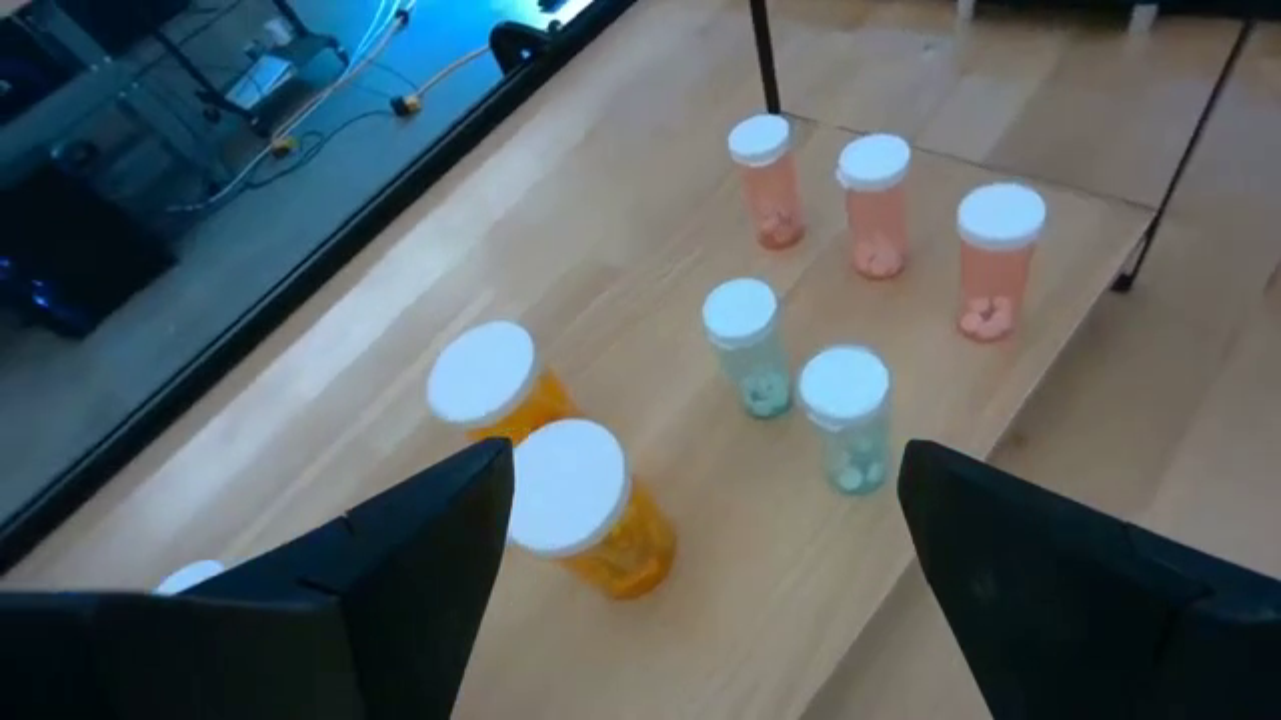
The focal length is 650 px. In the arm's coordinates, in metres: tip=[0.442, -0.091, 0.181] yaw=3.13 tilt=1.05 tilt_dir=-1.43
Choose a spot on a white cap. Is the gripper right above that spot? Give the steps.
White cap: at (571, 461)
Spot straight below the gripper: (780, 679)
Offset right in the image ≈ -0.054 m
Offset up in the image ≈ 0.053 m
Image right, in the arm's axes = (cos(yaw), sin(yaw)) = (cos(3.13), sin(3.13)) = (-1.000, 0.012)
Image up, in the arm's axes = (-sin(yaw), cos(yaw)) = (-0.012, -1.000)
Move = offset right × image right + offset up × image up = -0.054 × (-1.000, 0.012) + 0.053 × (-0.012, -1.000) = (0.053, -0.054) m
Target = tip + move = (0.442, -0.091) + (0.053, -0.054) = (0.495, -0.145) m
Length of the move = √(0.053² + (-0.054)²) = 0.076 m
Lined up (within 0.02 m)? 0.076 ≥ 0.02, so no
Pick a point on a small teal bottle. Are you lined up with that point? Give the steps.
Small teal bottle: at (843, 387)
Spot straight below the gripper: (780, 679)
Offset right in the image ≈ 0.033 m
Offset up in the image ≈ 0.065 m
Image right, in the arm's axes = (cos(yaw), sin(yaw)) = (cos(3.13), sin(3.13)) = (-1.000, 0.012)
Image up, in the arm's axes = (-sin(yaw), cos(yaw)) = (-0.012, -1.000)
Move = offset right × image right + offset up × image up = 0.033 × (-1.000, 0.012) + 0.065 × (-0.012, -1.000) = (-0.034, -0.065) m
Target = tip + move = (0.442, -0.091) + (-0.034, -0.065) = (0.408, -0.156) m
Length of the move = √((-0.034)² + (-0.065)²) = 0.073 m
Lined up (within 0.02 m)? 0.073 ≥ 0.02, so no
